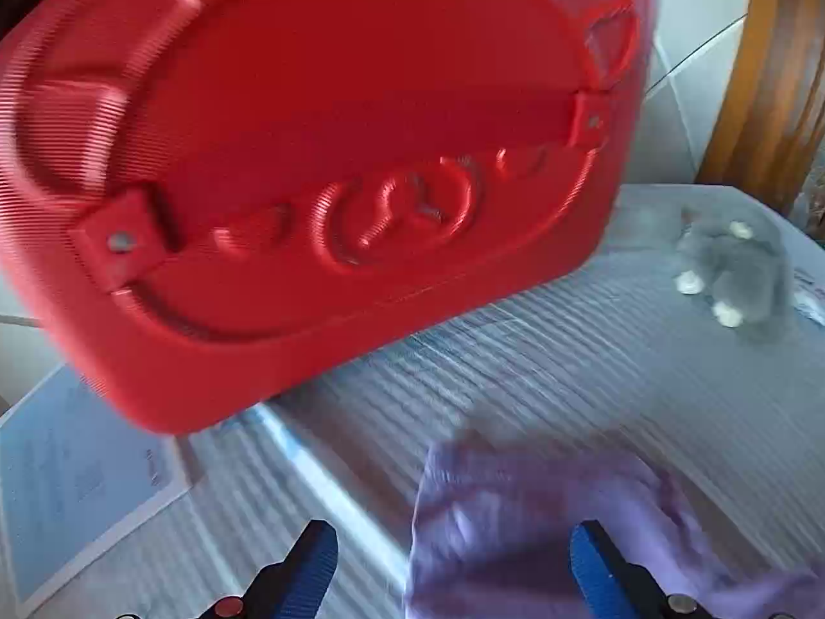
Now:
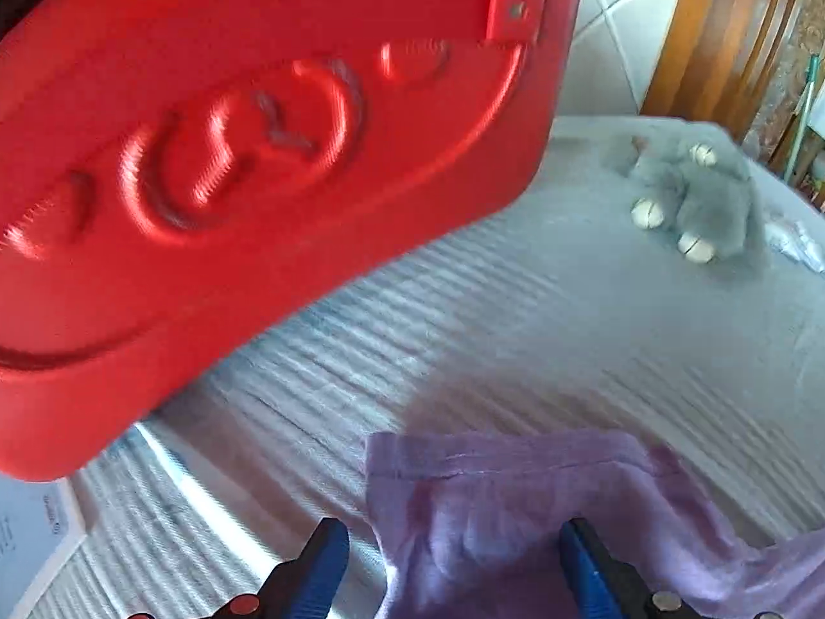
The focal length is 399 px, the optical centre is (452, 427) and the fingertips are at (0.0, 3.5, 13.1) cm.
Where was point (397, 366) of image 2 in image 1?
[479, 389]
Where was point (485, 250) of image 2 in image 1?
[553, 305]
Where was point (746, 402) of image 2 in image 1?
[757, 447]
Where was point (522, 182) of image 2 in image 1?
[586, 253]
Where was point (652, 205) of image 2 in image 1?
[692, 275]
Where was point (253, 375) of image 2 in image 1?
[364, 381]
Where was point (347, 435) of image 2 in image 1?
[438, 435]
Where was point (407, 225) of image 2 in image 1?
[498, 281]
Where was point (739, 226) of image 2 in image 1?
[766, 296]
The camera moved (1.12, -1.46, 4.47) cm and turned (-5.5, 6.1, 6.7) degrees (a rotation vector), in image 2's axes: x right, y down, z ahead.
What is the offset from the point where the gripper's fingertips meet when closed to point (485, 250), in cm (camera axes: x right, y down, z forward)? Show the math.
Same point in image 1: (553, 305)
Lens distortion: small
Corrected for the turn = (553, 305) rotated by (5.5, -6.1, -6.7) degrees = (494, 256)
Disparity in x = 494 − 485 = 9 px, too small to triangulate
Estimated depth ≈ 18.7 cm
Right of the camera ≈ 1.7 cm
Down from the camera ≈ -8.9 cm
From the fingertips = (right, down, depth) − fingertips = (1.7, -8.9, 18.7) − (0.0, 3.5, 13.1) = (1.7, -12.4, 5.6) cm
Between the fingers? no
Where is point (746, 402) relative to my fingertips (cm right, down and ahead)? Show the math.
Same point in image 1: (757, 447)
Lens distortion: too large to triangulate
Estimated depth ≈ 16.5 cm
Right of the camera ≈ 15.3 cm
Down from the camera ≈ -1.3 cm
From the fingertips = (right, down, depth) − fingertips = (15.3, -1.3, 16.5) − (0.0, 3.5, 13.1) = (15.3, -4.8, 3.4) cm
Between the fingers? no
